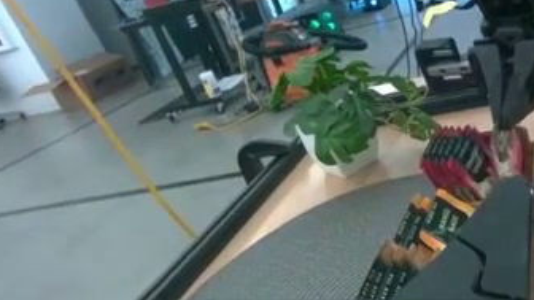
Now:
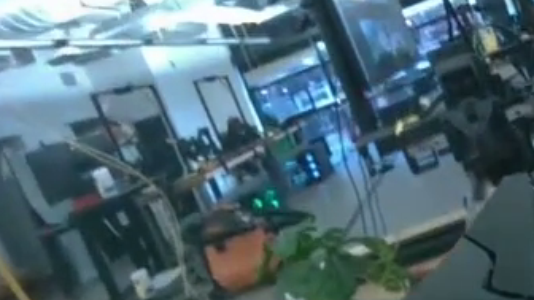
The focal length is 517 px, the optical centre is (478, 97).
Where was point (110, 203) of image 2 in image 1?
[178, 6]
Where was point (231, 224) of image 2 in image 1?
[288, 41]
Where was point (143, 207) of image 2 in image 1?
[209, 13]
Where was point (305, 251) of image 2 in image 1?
[325, 83]
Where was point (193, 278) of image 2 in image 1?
[254, 85]
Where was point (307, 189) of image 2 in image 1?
[364, 16]
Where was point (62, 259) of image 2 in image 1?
[143, 51]
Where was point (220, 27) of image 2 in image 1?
out of view
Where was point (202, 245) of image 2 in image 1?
[261, 56]
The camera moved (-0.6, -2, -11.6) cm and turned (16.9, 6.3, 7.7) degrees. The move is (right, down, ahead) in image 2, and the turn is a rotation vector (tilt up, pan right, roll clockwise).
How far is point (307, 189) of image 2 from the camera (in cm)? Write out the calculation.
Match in image 1: (364, 16)
Lens distortion: small
With the camera's turn undone = (364, 16) rotated by (-16.9, -6.3, -7.7) degrees = (302, 190)
Shift in x = 302 - 307 = -5 px, too small to triangulate
Depth ≈ 467.6 cm
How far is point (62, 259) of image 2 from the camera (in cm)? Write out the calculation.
Match in image 1: (143, 51)
Lens distortion: too large to triangulate
Depth ≈ 448.8 cm
